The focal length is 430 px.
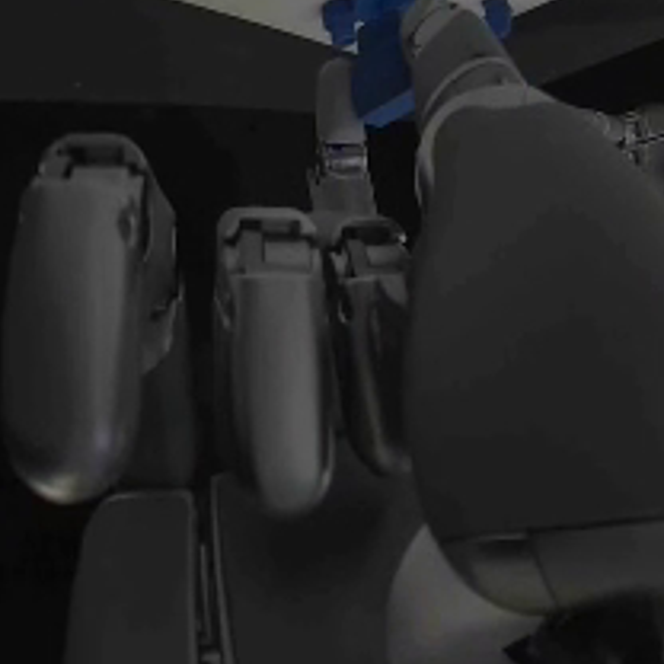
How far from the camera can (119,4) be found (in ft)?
0.552

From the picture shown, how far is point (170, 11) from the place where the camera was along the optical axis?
186 mm

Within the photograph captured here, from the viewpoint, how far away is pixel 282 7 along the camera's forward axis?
0.678 ft

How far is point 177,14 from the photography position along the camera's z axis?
0.627ft

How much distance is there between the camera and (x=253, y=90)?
1.084 ft

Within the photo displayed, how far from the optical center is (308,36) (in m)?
0.251

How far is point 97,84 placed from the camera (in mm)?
241

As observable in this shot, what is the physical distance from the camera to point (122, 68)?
0.232 meters
